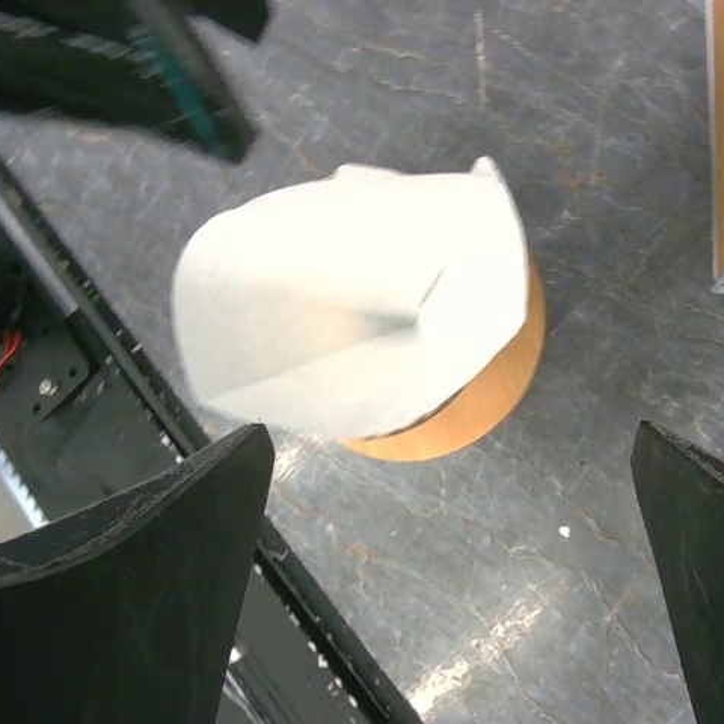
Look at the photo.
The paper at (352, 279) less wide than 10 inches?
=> yep
